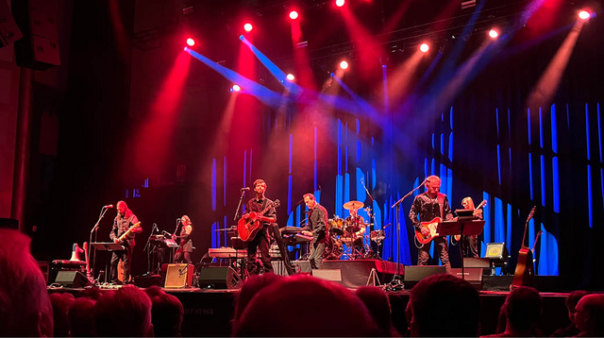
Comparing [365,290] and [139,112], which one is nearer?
[365,290]

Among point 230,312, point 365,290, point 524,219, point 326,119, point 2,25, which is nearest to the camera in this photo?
point 365,290

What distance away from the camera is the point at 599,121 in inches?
470

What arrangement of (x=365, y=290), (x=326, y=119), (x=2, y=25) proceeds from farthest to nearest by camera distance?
(x=326, y=119) > (x=2, y=25) > (x=365, y=290)

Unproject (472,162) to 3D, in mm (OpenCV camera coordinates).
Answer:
(4324, -156, 13531)

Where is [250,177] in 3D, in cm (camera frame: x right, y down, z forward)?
(-160, 28, 1656)

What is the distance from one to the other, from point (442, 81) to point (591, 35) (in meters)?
3.58

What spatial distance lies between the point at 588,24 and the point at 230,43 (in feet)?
29.3

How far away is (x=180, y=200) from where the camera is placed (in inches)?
648

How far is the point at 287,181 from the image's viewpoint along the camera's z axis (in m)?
16.2

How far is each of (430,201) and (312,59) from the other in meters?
7.10

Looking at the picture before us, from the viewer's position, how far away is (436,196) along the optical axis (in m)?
9.14

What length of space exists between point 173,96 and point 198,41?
2427 mm

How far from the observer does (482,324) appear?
6191 mm

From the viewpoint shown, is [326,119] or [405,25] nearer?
[405,25]

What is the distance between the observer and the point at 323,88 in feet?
51.7

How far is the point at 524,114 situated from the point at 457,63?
2.20 m

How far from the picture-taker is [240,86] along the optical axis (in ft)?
54.0

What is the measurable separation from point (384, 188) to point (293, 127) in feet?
11.3

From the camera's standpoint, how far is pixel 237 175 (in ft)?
54.9

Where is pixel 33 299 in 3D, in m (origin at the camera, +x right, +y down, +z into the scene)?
(-0.64, 0.31, 1.27)

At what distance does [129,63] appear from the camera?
52.0ft

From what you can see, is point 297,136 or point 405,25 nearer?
point 405,25
